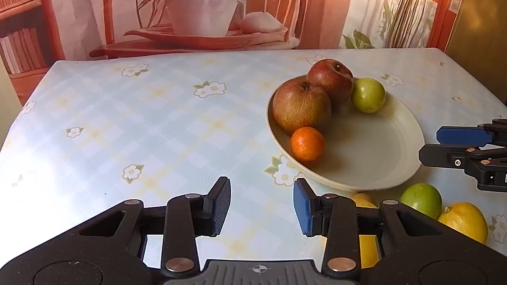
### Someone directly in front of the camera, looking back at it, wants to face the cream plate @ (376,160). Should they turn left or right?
left

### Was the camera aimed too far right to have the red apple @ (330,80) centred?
no

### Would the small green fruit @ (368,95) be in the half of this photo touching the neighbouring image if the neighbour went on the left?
no

